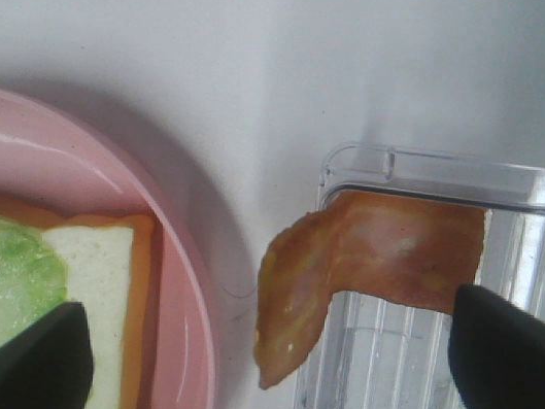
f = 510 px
Compute the depth of the spot at (452,10) in camera coordinates. About 0.191m
Compute the depth of the spot at (224,81) in camera coordinates. About 0.209m
Compute the depth of the spot at (178,139) in camera coordinates. About 0.216m
Compute the depth of the spot at (75,258) in camera coordinates. About 0.201m
Compute the depth of the spot at (239,227) in camera coordinates. About 0.218m
Compute the depth of the spot at (126,264) in camera coordinates. About 0.198m
What is the distance between the camera and the spot at (84,374)? About 0.116m
